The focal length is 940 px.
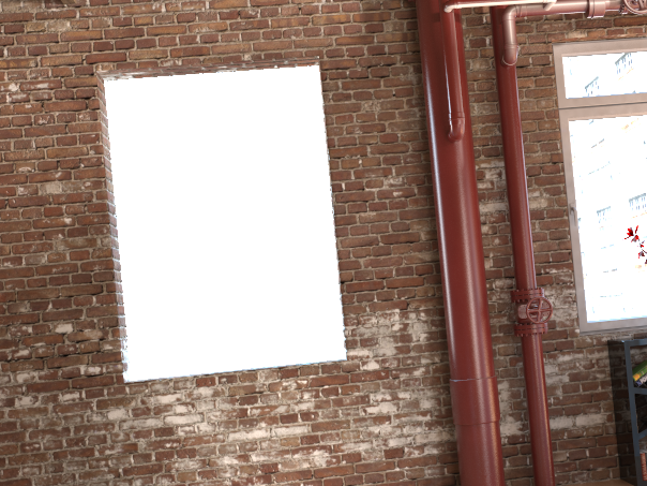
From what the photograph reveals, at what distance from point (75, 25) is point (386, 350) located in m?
2.61

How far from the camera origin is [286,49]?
569cm

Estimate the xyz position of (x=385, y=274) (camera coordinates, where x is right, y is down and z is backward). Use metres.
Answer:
(0.37, 0.19, -5.59)

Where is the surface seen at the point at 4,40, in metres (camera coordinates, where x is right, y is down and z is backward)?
(-1.82, -1.15, -5.66)

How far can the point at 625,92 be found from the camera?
5807 mm

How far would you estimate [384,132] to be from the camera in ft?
18.6

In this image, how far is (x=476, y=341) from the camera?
526 centimetres

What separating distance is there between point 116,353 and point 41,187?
41.2 inches

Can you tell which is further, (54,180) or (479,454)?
(54,180)

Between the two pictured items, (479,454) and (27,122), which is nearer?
(479,454)

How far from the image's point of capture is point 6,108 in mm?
5626

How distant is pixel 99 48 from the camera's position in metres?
5.66

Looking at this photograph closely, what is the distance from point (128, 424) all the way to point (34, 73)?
6.85 feet

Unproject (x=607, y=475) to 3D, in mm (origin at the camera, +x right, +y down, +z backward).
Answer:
(1722, 1402, -5523)

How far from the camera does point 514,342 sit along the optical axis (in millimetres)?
5578

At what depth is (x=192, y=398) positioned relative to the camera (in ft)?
18.1

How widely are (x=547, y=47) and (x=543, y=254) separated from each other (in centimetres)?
126

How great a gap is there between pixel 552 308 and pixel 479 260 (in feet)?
1.63

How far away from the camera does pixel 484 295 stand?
533 cm

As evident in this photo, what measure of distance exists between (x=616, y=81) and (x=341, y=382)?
8.25 ft
